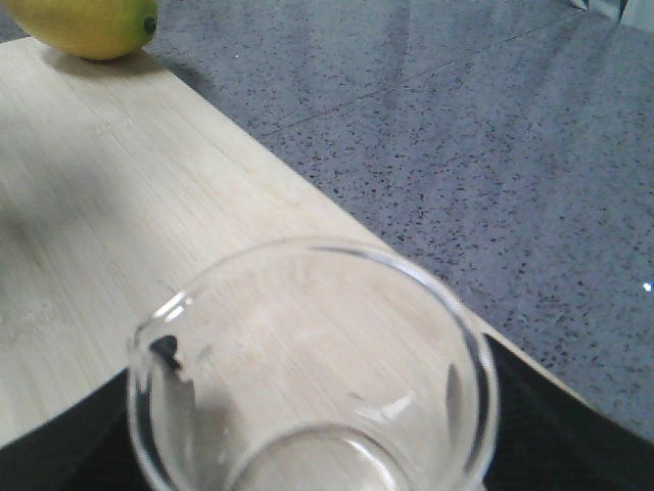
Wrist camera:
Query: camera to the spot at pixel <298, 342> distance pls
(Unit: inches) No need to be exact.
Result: 6
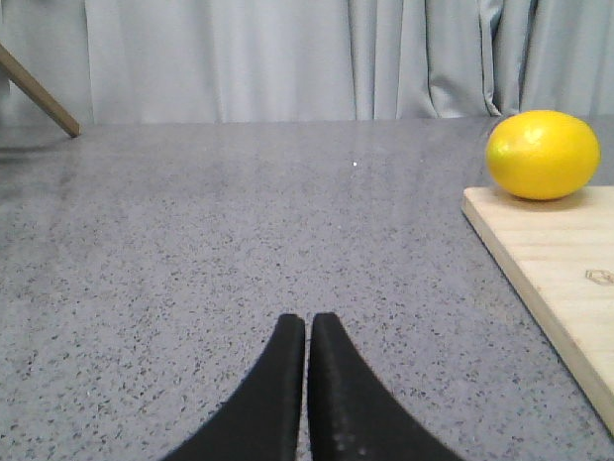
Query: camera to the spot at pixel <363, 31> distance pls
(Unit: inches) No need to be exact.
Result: 26
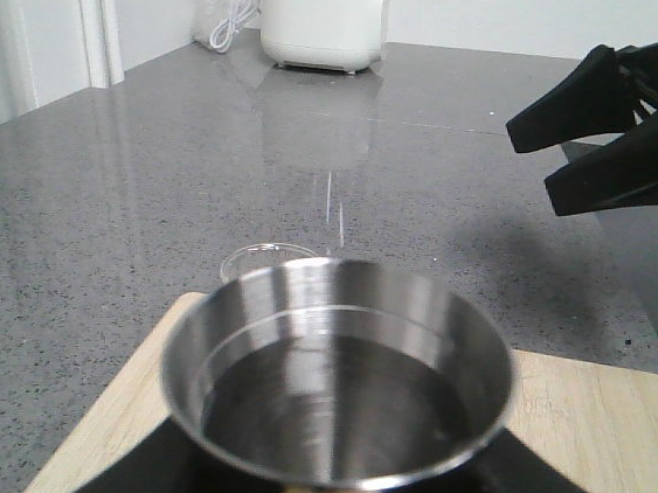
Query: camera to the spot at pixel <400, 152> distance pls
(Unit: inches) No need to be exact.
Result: 25
